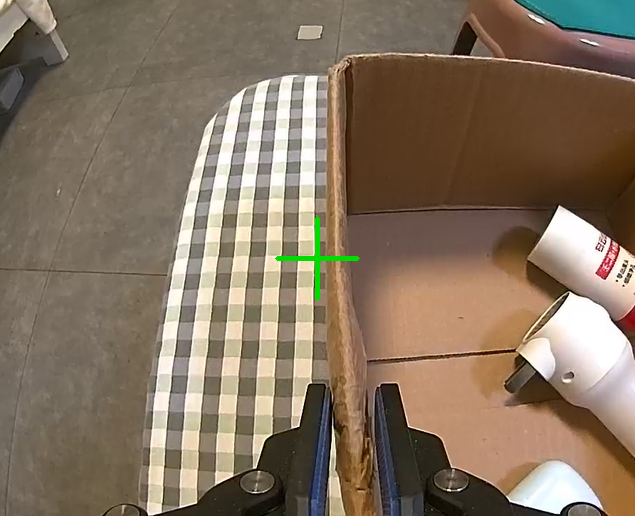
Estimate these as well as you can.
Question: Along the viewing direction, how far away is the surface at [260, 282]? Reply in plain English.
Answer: I'd estimate 0.242 m.

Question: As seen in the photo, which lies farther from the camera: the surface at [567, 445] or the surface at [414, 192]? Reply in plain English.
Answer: The surface at [414, 192], it's more distant.

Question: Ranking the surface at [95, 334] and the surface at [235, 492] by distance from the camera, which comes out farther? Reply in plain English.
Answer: The surface at [95, 334].

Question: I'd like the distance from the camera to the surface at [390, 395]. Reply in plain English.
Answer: Approximately 0.109 m.

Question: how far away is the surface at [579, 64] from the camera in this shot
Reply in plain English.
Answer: About 0.455 m from the camera.

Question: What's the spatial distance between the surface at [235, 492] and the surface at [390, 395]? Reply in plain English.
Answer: About 0.051 m, straight-line.

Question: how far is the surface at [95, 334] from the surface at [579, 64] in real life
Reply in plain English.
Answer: Around 0.942 m, point to point.

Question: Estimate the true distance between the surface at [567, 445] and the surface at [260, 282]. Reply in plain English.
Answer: Just about 0.186 m.

